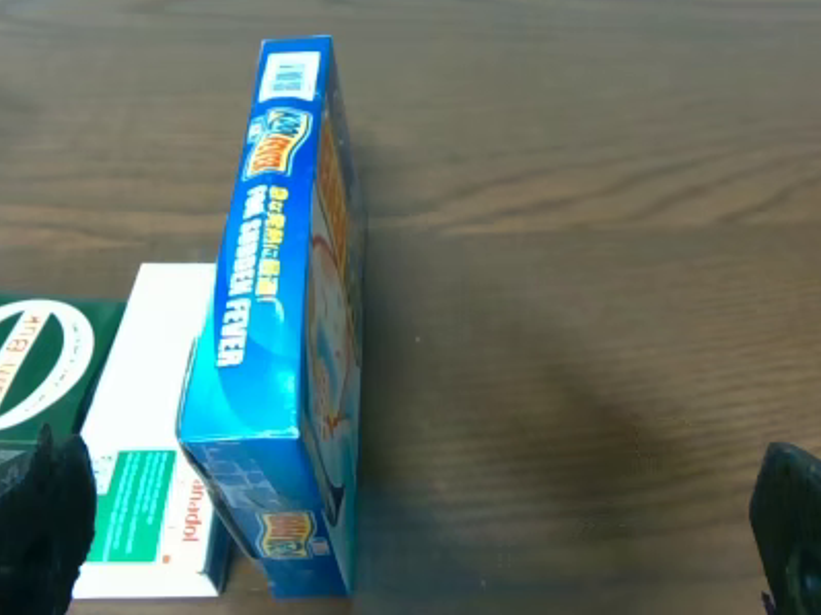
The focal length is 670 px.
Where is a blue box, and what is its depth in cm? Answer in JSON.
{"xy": [270, 406], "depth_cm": 14.2}
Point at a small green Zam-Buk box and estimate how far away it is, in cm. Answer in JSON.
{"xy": [5, 383], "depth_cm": 23.0}
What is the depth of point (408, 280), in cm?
30.3
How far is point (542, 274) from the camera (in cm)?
30.8
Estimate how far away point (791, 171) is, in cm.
37.0
